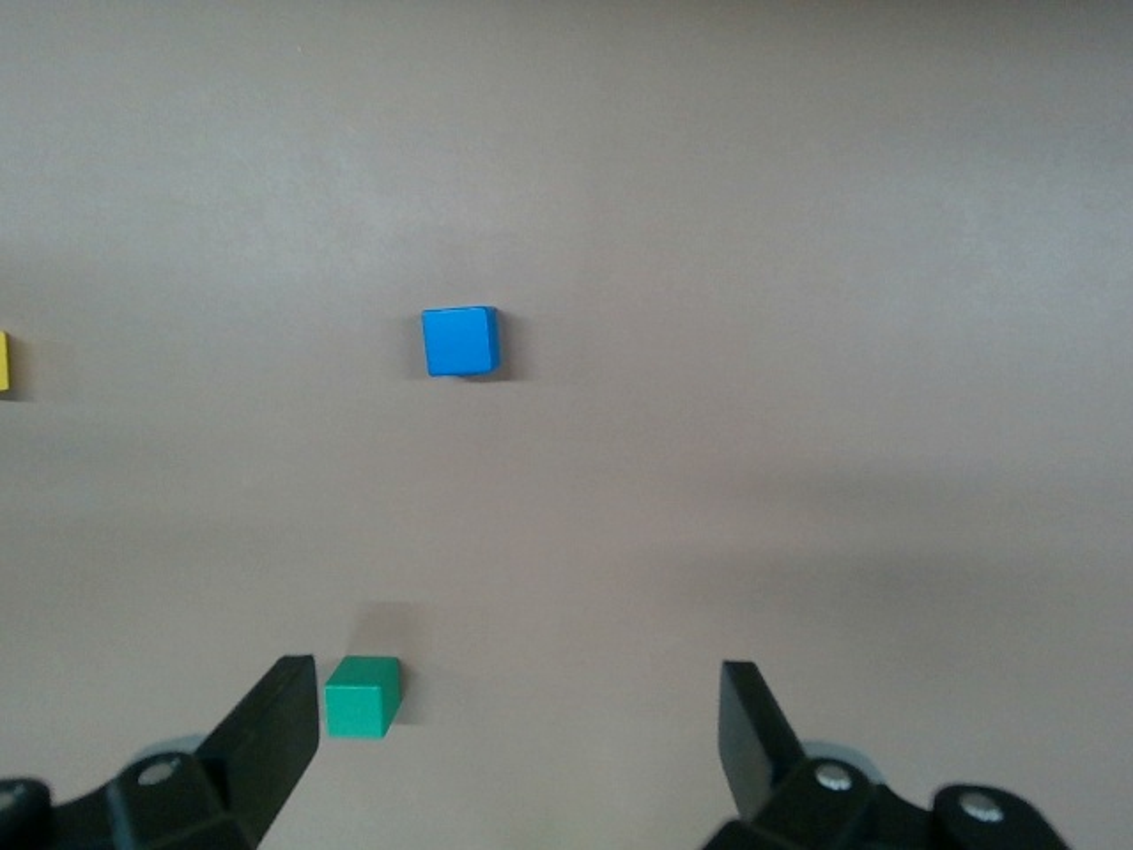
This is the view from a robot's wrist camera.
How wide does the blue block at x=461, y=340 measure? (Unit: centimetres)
Roughly 5.7 cm.

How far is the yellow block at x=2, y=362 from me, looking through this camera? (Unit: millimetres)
Roughly 575 mm.

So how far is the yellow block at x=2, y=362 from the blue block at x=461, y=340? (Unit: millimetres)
Roughly 405 mm.

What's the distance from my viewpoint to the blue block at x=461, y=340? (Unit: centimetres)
Roughly 51.0 cm.

